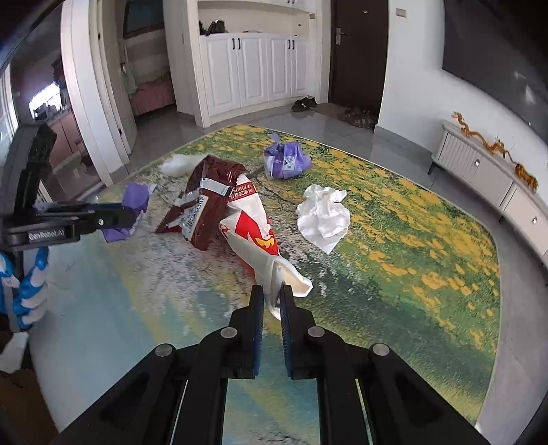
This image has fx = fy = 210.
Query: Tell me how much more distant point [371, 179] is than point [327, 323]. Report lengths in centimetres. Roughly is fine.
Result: 13
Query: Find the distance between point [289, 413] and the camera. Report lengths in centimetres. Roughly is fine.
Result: 11
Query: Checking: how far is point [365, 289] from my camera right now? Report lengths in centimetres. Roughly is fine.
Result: 17
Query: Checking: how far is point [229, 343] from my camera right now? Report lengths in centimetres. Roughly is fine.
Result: 7
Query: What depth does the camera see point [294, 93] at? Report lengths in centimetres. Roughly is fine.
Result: 211
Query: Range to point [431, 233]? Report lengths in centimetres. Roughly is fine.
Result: 21
